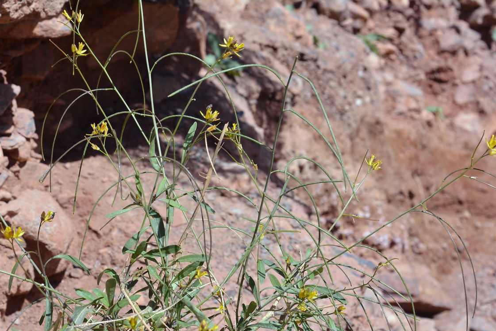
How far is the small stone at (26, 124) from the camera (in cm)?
244.3
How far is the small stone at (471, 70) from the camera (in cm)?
615.2
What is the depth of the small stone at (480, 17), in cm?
665.2
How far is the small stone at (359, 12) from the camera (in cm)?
581.2
